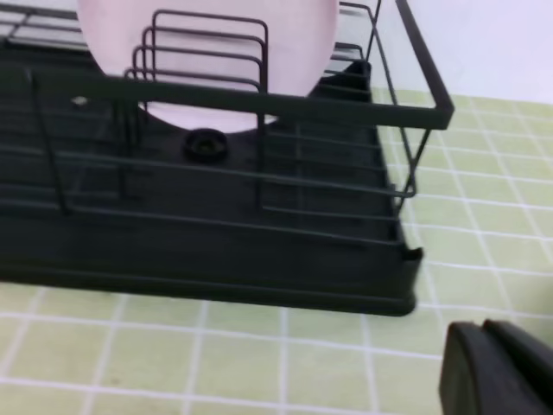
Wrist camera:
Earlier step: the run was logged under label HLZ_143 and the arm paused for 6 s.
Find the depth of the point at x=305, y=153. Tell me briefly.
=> 43.4 cm.
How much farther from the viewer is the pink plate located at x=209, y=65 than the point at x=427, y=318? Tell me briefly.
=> 7.1 cm farther.
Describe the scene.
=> A black wire dish rack with a dark tray base stands on a pale tiled surface. A pale pink plate is held upright in the rack. Part of a dark object, likely the gripper, shows at the lower right edge.
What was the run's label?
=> HLZ_143
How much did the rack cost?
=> Can't tell from the photo.
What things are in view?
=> A black dish rack, a pale pink plate, a tiled surface and a dark object at the lower right edge.
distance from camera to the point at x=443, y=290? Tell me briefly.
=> Maybe 35.2 cm.
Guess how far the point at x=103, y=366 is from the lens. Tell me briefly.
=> About 28.0 cm.
